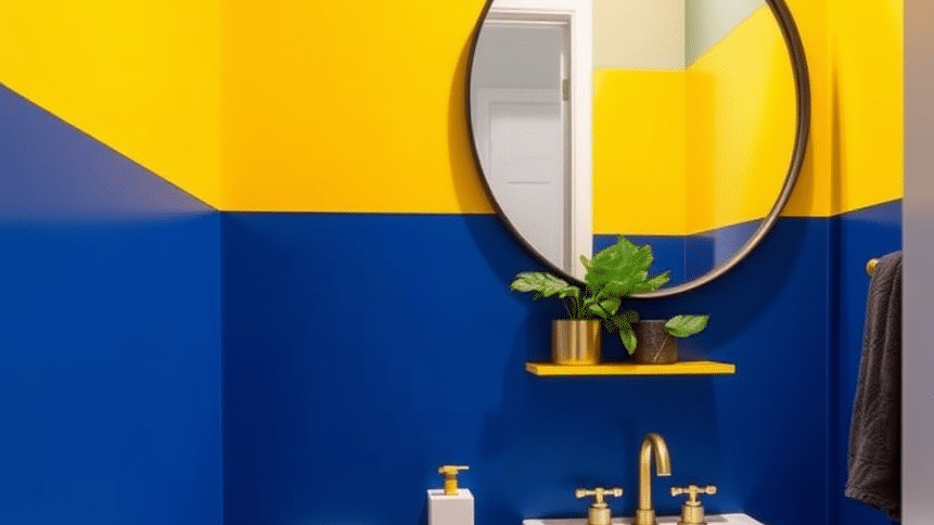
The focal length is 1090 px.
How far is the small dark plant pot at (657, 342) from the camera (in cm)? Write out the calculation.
Edges: (630, 357), (678, 357)
Actual size ~ 9.1 cm
Apparent size = 678 - 630 = 48 px
Depth = focal length * actual size / apparent size = 1090 * 9.1 / 48 = 206.6 cm
